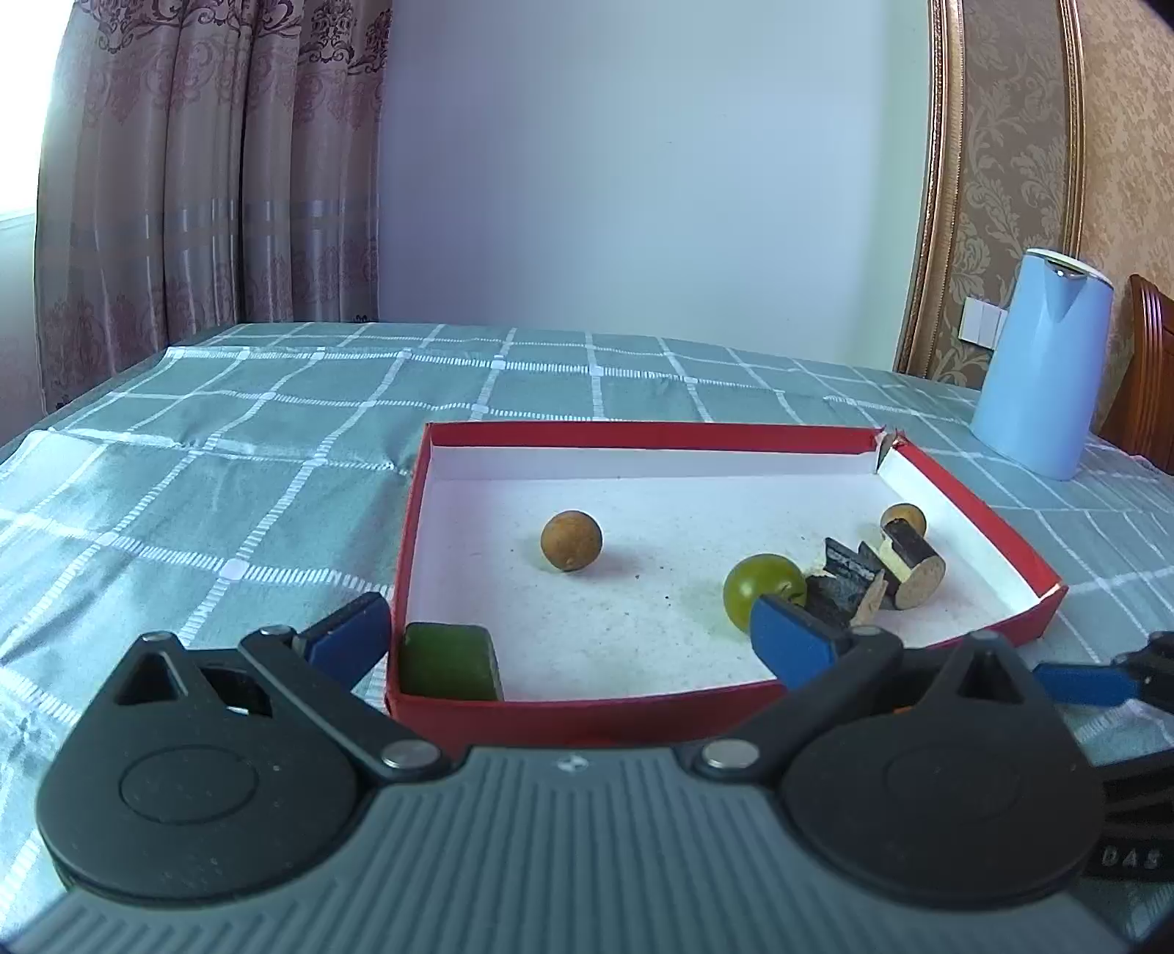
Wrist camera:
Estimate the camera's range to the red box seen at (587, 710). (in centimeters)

13.9 centimeters

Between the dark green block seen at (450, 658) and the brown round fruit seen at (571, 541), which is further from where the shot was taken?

the brown round fruit

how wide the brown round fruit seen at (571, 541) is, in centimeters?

2.7 centimeters

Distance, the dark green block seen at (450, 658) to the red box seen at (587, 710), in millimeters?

43 millimeters

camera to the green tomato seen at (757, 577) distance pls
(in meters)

0.206 meters

